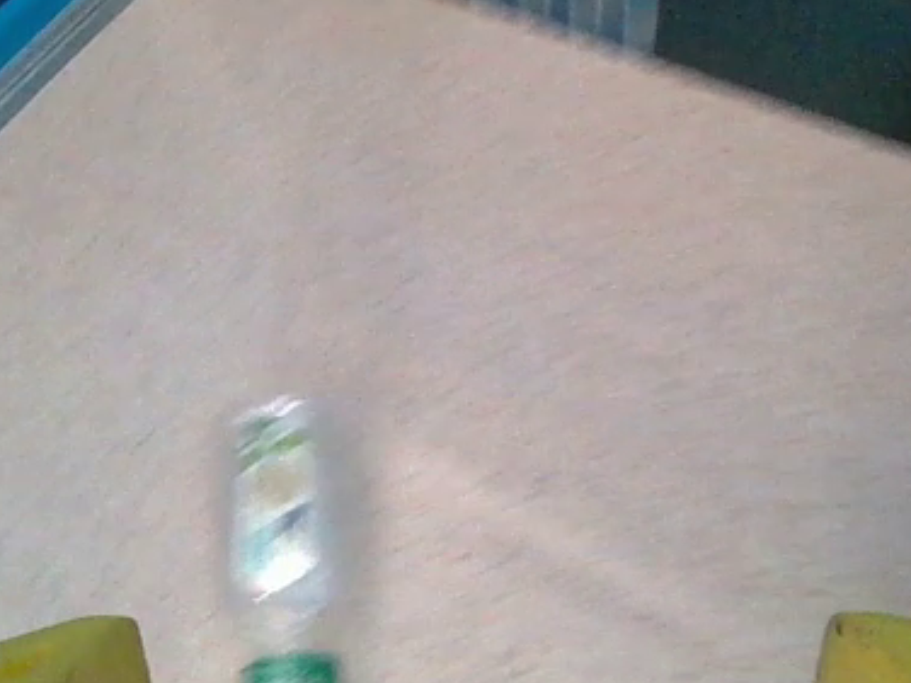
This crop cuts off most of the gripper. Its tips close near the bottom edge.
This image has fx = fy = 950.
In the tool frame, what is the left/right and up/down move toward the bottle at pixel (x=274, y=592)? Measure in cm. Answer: left: 8.1, down: 20.4
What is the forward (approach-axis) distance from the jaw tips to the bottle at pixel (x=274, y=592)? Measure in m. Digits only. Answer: 0.230
